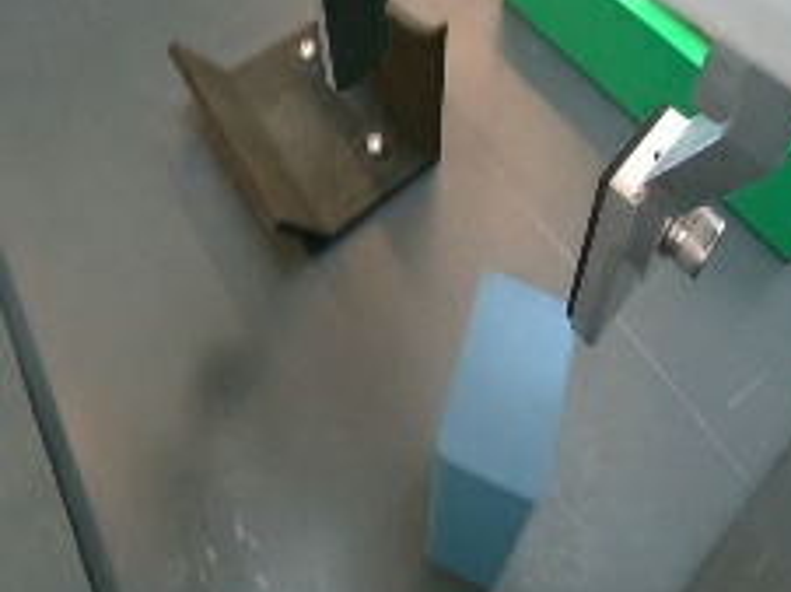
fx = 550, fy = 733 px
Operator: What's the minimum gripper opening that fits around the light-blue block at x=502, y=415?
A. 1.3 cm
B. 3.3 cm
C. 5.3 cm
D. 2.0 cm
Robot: B
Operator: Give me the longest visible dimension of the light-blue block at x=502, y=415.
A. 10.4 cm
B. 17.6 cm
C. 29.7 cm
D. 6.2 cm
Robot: A
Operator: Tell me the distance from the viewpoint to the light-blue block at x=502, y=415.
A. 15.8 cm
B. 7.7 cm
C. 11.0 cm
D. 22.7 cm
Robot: A
